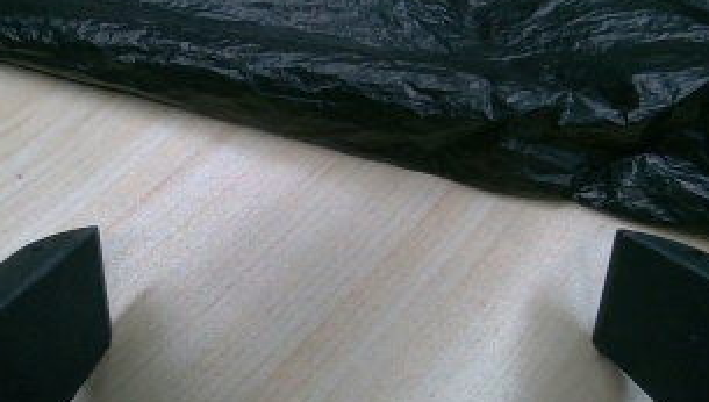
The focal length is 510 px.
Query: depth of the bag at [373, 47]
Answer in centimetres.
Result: 11.8 centimetres
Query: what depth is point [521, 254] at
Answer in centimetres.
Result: 11.1 centimetres
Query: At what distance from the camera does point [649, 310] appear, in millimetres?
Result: 80 millimetres
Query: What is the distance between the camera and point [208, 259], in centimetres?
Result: 10.5 centimetres
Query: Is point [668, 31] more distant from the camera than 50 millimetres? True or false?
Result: true
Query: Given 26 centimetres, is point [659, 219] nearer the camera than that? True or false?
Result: true
